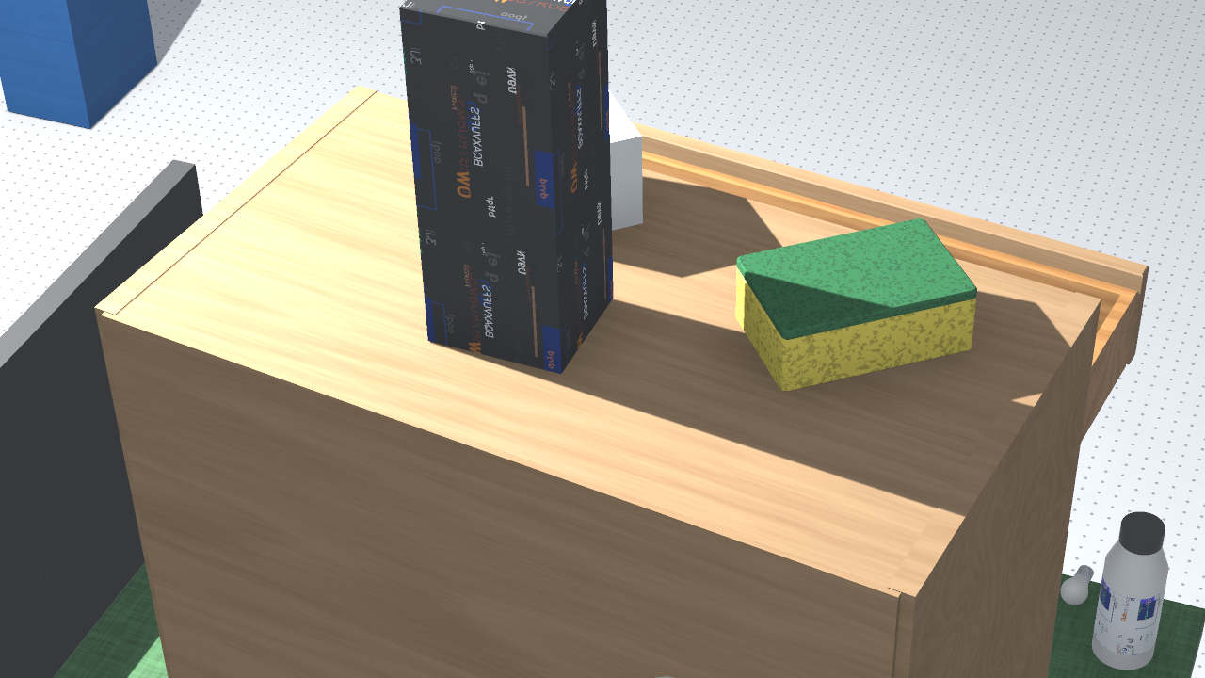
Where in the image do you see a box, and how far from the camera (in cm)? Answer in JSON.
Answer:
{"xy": [511, 172], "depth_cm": 109.9}

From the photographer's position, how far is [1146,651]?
1.608m

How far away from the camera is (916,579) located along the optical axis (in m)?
1.042

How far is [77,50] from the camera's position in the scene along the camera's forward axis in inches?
132.05

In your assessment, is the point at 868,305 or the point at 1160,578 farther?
the point at 1160,578

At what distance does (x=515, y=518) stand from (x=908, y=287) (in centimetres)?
23.1

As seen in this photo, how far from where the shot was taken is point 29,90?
11.265 feet

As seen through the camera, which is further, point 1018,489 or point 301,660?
point 301,660

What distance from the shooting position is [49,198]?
10.808 feet

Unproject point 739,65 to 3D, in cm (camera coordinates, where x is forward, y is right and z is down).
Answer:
(354.6, 21.4, -42.7)

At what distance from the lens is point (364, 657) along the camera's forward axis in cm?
127.2

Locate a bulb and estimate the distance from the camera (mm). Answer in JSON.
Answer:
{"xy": [1077, 586], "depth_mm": 1656}

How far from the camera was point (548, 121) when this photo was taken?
1.072 metres

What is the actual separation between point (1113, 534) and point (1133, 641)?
1114 mm

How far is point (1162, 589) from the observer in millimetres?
1577

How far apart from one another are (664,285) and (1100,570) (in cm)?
154.7

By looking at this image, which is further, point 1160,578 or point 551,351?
point 1160,578

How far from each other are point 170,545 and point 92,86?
222.8cm

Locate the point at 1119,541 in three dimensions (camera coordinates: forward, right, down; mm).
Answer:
(1567, 357, 140)
